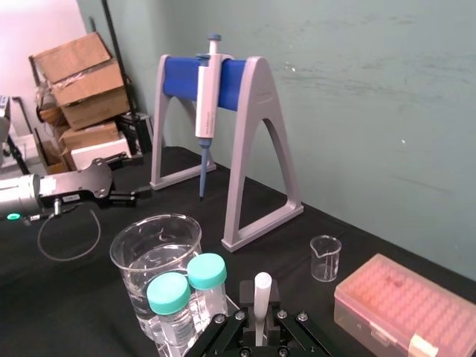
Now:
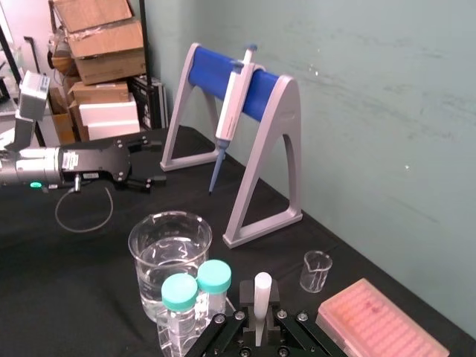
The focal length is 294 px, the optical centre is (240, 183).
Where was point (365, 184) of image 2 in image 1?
[365, 169]
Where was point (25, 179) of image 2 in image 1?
[1, 211]
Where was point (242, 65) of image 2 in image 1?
[208, 57]
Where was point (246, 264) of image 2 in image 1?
[249, 265]
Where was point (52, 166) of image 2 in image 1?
[27, 193]
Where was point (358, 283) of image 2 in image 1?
[374, 260]
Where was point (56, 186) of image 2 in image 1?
[38, 216]
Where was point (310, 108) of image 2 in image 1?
[294, 105]
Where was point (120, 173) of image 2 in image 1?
[102, 190]
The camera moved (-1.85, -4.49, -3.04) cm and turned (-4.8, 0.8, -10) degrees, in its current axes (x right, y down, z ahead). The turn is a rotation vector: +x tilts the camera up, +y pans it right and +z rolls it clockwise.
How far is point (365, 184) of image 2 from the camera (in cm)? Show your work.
In image 1: (365, 169)
Lens distortion: small
Corrected for the turn = (365, 169) rotated by (4.8, -0.8, 10) degrees = (363, 166)
Disparity in y = 166 - 184 = -18 px
Pixels from centre = 166 - 183 = -17 px
Depth = (focal length * move down - pixels from centre * move ahead) / disparity = (294 * (-4.49) - (-17) * (-3.04)) / (-18) = (-1320.06 - 51.68) / (-18) = -1371.74 / (-18) = 76.2 cm
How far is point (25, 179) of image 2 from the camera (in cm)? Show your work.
In image 1: (1, 211)
Lens distortion: small
Corrected for the turn = (1, 211) rotated by (4.8, -0.8, 10) degrees = (-5, 144)
Disparity in y = 144 - 179 = -35 px
Pixels from centre = 144 - 183 = -39 px
Depth = (focal length * move down - pixels from centre * move ahead) / disparity = (294 * (-4.49) - (-39) * (-3.04)) / (-35) = (-1320.06 - 118.56) / (-35) = -1438.62 / (-35) = 41.1 cm
